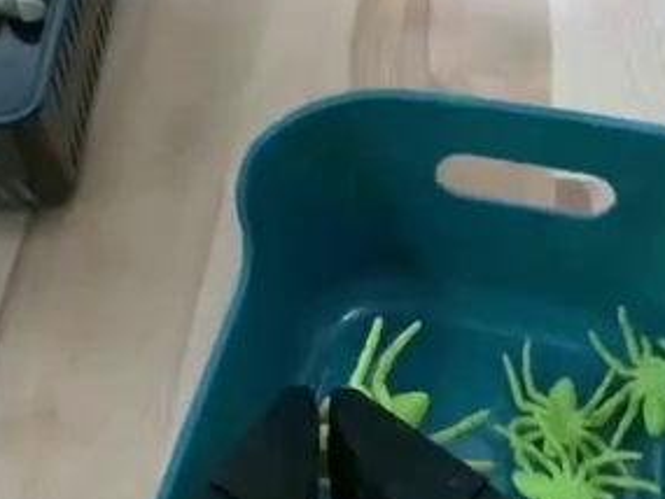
Say whether the surface at (x=591, y=423) is located less than 8.7 centimetres from the camera that shot this.
No.
Guess how far the surface at (x=1, y=311) is from the lens. Measure in cm. Number only.
19.4
how far away is the surface at (x=558, y=225) from the camera in this shot
Measure in cm. Number only.
15.7
How far off is the surface at (x=5, y=350) from whoever took this picture? Measure in cm. Number only.
18.8
